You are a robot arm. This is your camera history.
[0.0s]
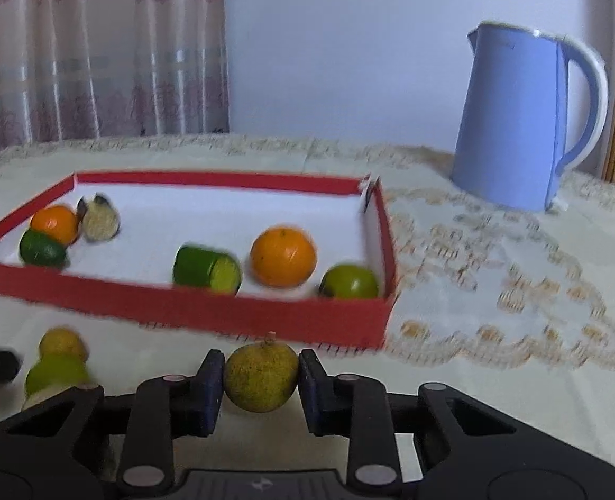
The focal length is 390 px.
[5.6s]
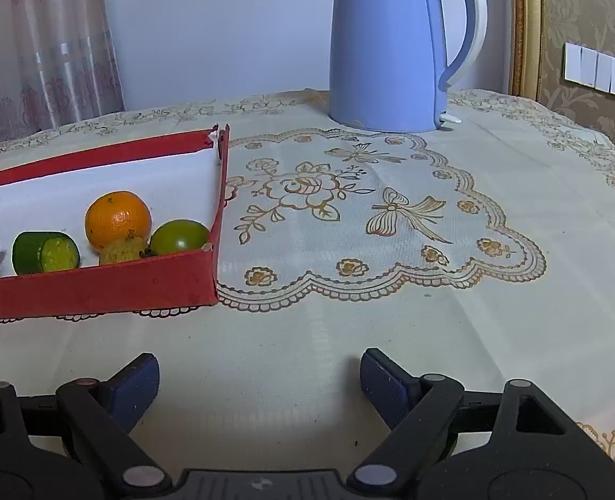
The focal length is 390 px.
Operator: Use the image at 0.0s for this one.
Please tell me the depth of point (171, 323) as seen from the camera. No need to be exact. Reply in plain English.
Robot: About 216mm from the camera.
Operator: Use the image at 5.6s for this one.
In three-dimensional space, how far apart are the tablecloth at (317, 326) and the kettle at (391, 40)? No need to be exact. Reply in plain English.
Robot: Roughly 349mm.
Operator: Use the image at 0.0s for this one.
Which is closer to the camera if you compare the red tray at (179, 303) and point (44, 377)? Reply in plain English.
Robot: Closer: point (44, 377)
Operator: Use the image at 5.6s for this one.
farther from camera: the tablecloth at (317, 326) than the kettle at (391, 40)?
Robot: No
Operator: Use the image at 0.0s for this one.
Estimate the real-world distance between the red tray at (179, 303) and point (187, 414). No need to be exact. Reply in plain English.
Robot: Straight line: 132mm.
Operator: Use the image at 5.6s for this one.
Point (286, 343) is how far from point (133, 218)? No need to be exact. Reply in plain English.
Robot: Looks like 120mm.
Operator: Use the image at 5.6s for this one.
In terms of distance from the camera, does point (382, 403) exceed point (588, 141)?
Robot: No
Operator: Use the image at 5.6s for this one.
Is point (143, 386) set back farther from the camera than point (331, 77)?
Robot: No
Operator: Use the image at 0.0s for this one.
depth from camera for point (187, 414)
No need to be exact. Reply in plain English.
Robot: I'd estimate 82mm.
